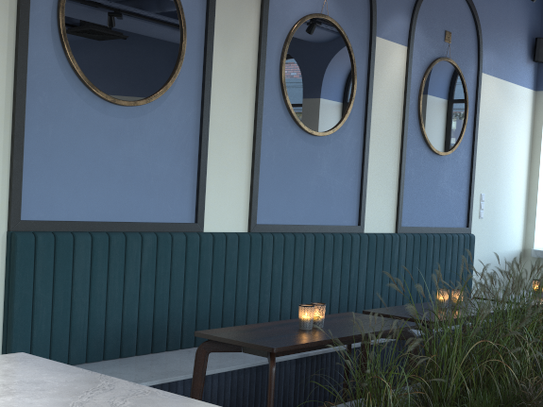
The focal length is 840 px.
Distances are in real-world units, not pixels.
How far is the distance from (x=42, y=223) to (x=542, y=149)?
19.8ft

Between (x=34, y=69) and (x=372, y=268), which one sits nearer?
(x=34, y=69)

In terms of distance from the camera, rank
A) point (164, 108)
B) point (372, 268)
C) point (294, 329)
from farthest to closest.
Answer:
point (372, 268) → point (164, 108) → point (294, 329)

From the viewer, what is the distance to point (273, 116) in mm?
5661

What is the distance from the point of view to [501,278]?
27.7 feet

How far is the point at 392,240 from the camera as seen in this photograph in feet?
22.0

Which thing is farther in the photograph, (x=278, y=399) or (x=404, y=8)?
(x=404, y=8)

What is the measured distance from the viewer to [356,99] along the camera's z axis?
636 cm

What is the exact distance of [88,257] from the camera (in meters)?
4.51

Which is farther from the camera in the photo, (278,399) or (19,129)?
(278,399)

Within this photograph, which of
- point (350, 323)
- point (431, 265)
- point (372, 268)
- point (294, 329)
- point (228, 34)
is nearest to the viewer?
point (294, 329)

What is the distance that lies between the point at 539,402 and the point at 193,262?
7.48 feet

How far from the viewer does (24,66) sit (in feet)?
13.9

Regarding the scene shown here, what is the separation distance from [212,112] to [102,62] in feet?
2.80

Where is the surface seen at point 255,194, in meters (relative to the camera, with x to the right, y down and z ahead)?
(-0.10, -0.06, 5.53)

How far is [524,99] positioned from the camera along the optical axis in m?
8.60

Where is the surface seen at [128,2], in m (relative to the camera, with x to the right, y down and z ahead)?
(-0.77, -1.09, 4.71)

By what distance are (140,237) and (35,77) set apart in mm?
1025

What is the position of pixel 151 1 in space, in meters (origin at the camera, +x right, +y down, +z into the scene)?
(-0.66, -1.13, 4.83)

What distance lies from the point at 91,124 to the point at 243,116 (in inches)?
46.1

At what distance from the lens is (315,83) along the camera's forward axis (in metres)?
5.96

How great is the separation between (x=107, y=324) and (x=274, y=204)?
5.13 feet

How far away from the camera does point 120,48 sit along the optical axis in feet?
15.4
